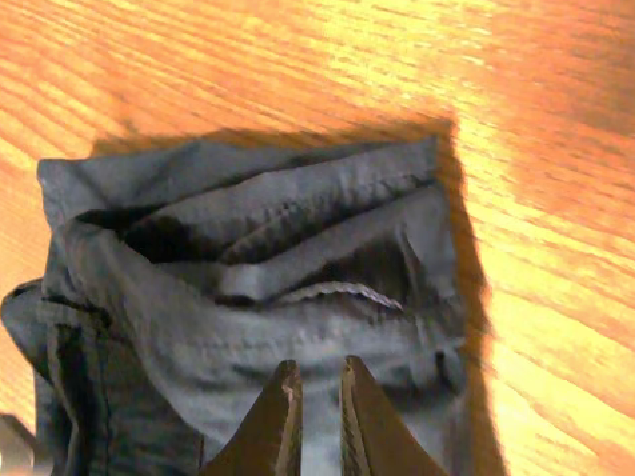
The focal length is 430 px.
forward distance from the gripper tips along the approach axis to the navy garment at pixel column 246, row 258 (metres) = 0.112
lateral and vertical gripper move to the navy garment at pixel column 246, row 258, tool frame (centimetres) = left by 3.5, down by 2.5
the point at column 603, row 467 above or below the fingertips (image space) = below
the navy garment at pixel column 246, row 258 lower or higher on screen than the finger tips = higher
